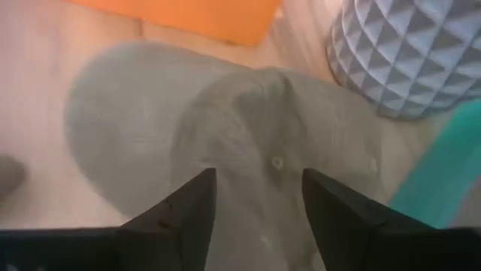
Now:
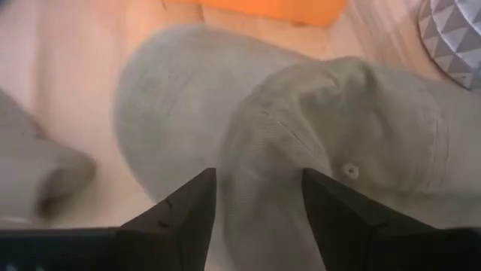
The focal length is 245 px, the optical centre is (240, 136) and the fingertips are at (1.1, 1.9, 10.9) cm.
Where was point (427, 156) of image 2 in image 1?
[330, 148]
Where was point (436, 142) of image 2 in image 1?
[334, 136]
